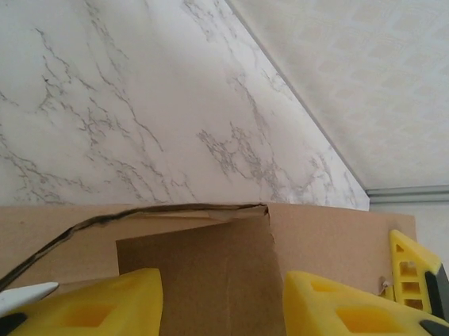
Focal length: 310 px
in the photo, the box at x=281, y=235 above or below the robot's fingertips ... above
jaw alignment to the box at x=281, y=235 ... right 2.1 cm, up 0.1 cm
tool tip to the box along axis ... 2.3 cm
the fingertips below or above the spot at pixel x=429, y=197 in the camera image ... below
